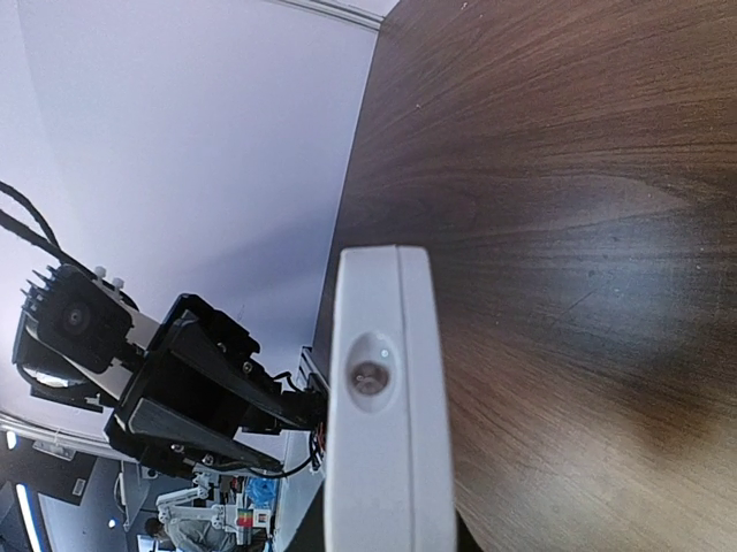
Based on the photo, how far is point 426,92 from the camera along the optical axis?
1.430ft

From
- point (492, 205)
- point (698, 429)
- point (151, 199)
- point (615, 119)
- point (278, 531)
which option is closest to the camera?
point (698, 429)

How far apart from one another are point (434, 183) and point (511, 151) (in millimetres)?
117

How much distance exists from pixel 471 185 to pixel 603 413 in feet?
0.71

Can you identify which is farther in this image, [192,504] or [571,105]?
[192,504]

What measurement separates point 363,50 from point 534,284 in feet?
2.36

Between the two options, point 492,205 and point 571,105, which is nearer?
point 571,105

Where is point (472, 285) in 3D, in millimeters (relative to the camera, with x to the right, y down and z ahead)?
(77, 9, 298)

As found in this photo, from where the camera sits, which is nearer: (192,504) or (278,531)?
(278,531)

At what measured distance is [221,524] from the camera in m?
1.14

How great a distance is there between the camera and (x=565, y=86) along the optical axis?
22.5 cm

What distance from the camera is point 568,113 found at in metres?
0.22

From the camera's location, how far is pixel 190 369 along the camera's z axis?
190mm

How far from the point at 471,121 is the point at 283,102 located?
50.2 cm

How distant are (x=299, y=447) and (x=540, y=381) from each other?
59.7cm

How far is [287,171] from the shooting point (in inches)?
28.70

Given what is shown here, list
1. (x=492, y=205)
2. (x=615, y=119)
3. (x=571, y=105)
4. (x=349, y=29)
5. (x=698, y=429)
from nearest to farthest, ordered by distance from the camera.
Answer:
(x=698, y=429)
(x=615, y=119)
(x=571, y=105)
(x=492, y=205)
(x=349, y=29)

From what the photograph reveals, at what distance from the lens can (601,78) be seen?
0.639 feet

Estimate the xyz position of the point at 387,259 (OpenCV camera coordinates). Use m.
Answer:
(0.002, -0.002, 0.063)

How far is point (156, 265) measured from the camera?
664 mm

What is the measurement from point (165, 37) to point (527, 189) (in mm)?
758

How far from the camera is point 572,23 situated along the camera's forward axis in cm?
21.8

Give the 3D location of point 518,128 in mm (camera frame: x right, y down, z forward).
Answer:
(110, -111, 270)
